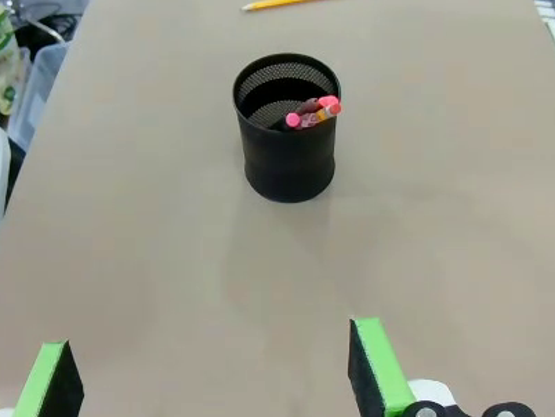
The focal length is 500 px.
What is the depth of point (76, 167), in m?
0.494
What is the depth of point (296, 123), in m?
0.331
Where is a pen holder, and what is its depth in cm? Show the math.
Pixel: (290, 165)
Edge pixels: (287, 54), (287, 202)
Size in the image = 202 − 54 = 148 px
Physical size ≈ 12.5 cm
Distance = focal length × physical size / size in the image = 500 × 12.5 / 148 = 42.2 cm
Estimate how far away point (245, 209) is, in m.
0.438
